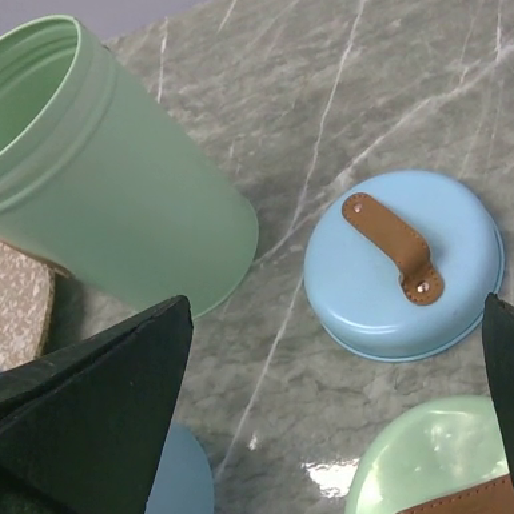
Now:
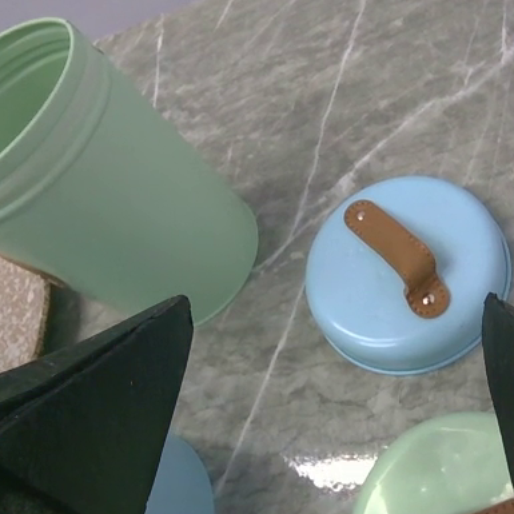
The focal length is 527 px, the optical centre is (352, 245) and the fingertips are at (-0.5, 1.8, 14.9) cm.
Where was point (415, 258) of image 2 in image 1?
[410, 247]
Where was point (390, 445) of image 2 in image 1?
[385, 428]
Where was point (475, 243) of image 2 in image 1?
[469, 234]
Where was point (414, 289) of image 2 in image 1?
[409, 277]
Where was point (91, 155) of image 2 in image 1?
[97, 147]
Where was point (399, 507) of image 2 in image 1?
[394, 487]
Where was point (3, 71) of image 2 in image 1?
[13, 67]
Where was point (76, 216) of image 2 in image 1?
[82, 206]
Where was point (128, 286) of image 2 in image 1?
[132, 278]
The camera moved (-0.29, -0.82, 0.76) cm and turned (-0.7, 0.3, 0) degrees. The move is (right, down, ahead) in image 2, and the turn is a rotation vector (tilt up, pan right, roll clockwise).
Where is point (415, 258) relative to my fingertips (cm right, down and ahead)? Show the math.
Match in image 1: (410, 247)
Lens distortion: small
With the camera's turn undone = (410, 247) rotated by (0.7, -0.3, 0) degrees = (407, 241)
Parallax in y = 241 - 258 = -17 px
Pixels from centre = 241 - 245 = -4 px
Depth = (focal length * move down - pixels from centre * move ahead) / parallax = (527 * (-0.82) - (-4) * 0.76) / (-17) = (-432.14 - (-3.04)) / (-17) = -429.1 / (-17) = 25.2 cm
Right of the camera = (x - centre x) * depth / focal length = (415 - 352) * 25.2 / 527 = 3.0 cm
Down from the camera = (y - centre y) * depth / focal length = (258 - 245) * 25.2 / 527 = 0.6 cm
From the fingertips = (right, down, depth) - fingertips = (3.0, 0.6, 25.2) - (-0.5, 1.8, 14.9) = (3.5, -1.2, 10.3) cm
Would the fingertips close on that exact spot? no
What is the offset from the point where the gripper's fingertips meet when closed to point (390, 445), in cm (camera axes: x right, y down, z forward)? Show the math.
Match in image 1: (385, 428)
Lens distortion: small
With the camera's turn undone = (385, 428) rotated by (0.7, -0.3, 0) degrees = (382, 421)
Parallax in y = 421 - 445 = -24 px
Pixels from centre = 421 - 245 = 176 px
Depth = (focal length * move down - pixels from centre * move ahead) / parallax = (527 * (-0.82) - 176 * 0.76) / (-24) = (-432.14 - 133.76) / (-24) = -565.9 / (-24) = 23.6 cm
Right of the camera = (x - centre x) * depth / focal length = (390 - 352) * 23.6 / 527 = 1.7 cm
Down from the camera = (y - centre y) * depth / focal length = (445 - 245) * 23.6 / 527 = 9.0 cm
From the fingertips = (right, down, depth) - fingertips = (1.7, 9.0, 23.6) - (-0.5, 1.8, 14.9) = (2.2, 7.2, 8.7) cm
Would the fingertips close on that exact spot? no
